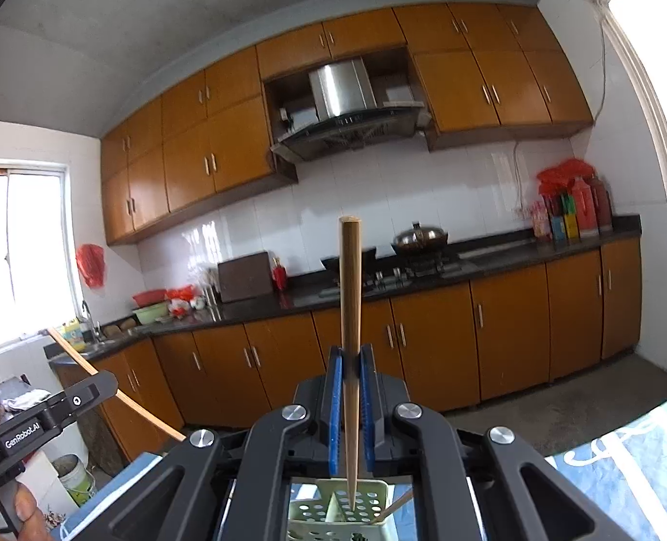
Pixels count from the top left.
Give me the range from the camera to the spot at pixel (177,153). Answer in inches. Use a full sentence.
The depth of the spot at pixel (177,153) is 65.7 inches.

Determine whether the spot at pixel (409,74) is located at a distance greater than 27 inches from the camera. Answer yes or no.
Yes

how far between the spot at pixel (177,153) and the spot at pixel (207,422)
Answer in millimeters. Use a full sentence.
A straight line from the spot at pixel (177,153) to the spot at pixel (207,422) would be 1763 millimeters long.

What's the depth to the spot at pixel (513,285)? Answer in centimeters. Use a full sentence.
The spot at pixel (513,285) sits 118.9 centimeters from the camera.

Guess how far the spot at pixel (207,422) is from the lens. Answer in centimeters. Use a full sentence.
The estimated depth of the spot at pixel (207,422) from the camera is 163.7 centimeters.

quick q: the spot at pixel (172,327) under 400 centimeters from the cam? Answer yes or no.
Yes

